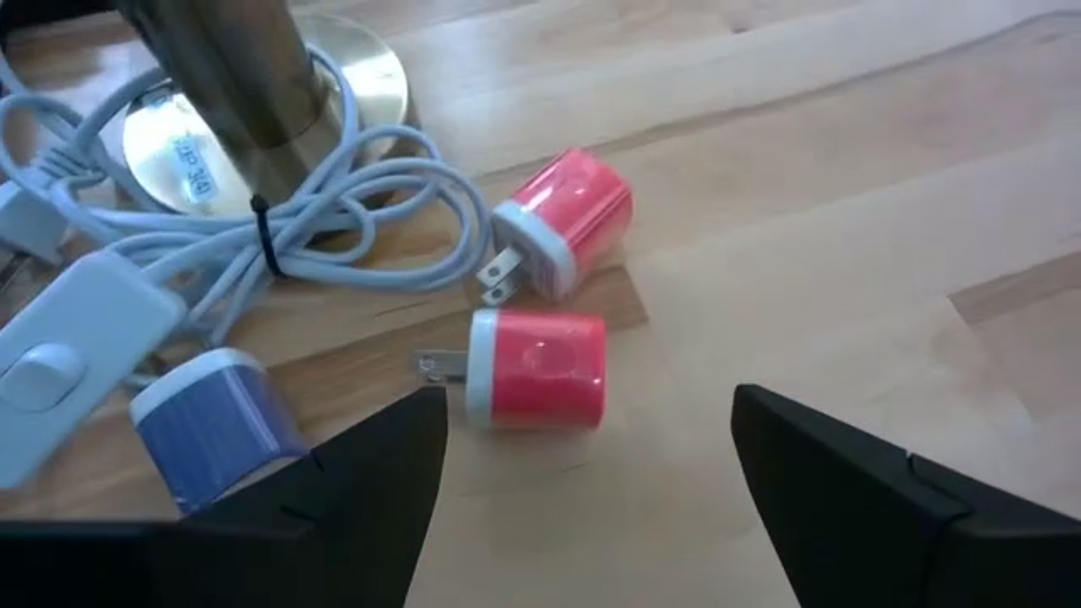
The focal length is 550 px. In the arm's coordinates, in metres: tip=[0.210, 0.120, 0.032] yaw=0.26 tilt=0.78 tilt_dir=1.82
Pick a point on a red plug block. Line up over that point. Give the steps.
Red plug block: pixel (541, 363)
Going straight down, the gripper lands at: (584, 438)
Offset right in the picture ≈ -0.011 m
Offset up in the picture ≈ 0.016 m
Picture right, in the arm's axes = (cos(yaw), sin(yaw)) = (cos(0.26), sin(0.26)) = (0.966, 0.257)
Picture up, in the arm's axes = (-sin(yaw), cos(yaw)) = (-0.257, 0.966)
Move = offset right * picture right + offset up * picture up = -0.011 * (0.966, 0.257) + 0.016 * (-0.257, 0.966) = (-0.015, 0.013) m
Goal = tip + move = (0.210, 0.120) + (-0.015, 0.013) = (0.195, 0.133) m
Length of the move = sqrt((-0.015)^2 + 0.013^2) = 0.01985 m
Already lined up (within 0.02 m)? 0.01985 < 0.02, so yes
